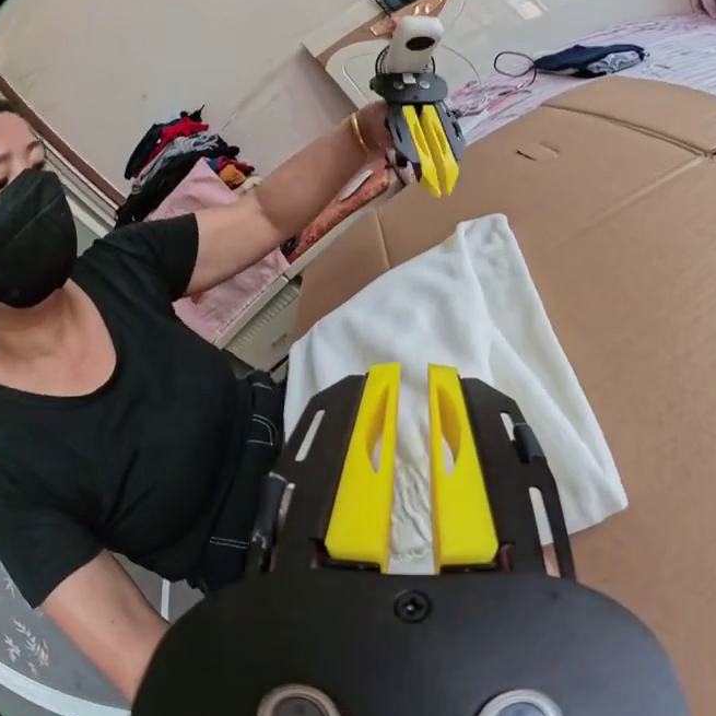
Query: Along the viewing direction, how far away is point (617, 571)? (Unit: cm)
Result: Around 15.6 cm.
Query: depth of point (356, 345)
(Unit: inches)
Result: 18.2 in from the camera.
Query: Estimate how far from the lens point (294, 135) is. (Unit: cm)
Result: Estimated at 165.4 cm.
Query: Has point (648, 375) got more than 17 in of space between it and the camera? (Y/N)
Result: N.
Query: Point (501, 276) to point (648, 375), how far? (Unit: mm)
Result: roughly 238 mm
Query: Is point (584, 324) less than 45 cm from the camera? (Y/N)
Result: Y.
